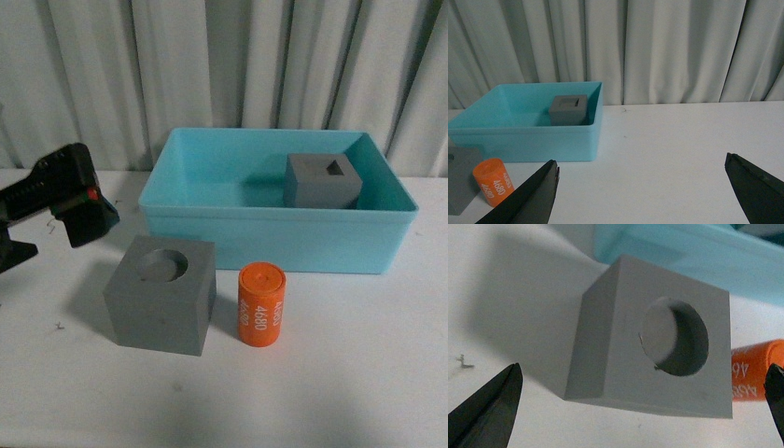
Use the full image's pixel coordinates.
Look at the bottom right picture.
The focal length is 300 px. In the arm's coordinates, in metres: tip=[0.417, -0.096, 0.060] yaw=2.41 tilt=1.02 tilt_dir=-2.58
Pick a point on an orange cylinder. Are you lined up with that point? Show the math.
Orange cylinder: pixel (760, 370)
Going straight down, the gripper lands at: (538, 405)
Gap right in the picture ≈ 0.144 m
Gap up in the picture ≈ 0.026 m
Picture right, in the arm's axes = (cos(yaw), sin(yaw)) = (cos(2.41), sin(2.41)) = (-0.744, 0.668)
Picture up, in the arm's axes = (-sin(yaw), cos(yaw)) = (-0.668, -0.744)
Move = gap right × picture right + gap up × picture up = 0.144 × (-0.744, 0.668) + 0.026 × (-0.668, -0.744) = (-0.125, 0.077) m
New position = tip + move = (0.417, -0.096) + (-0.125, 0.077) = (0.292, -0.019) m
Length of the move = √((-0.125)² + 0.077²) = 0.147 m
Lined up (within 0.02 m)? 0.147 ≥ 0.02, so no
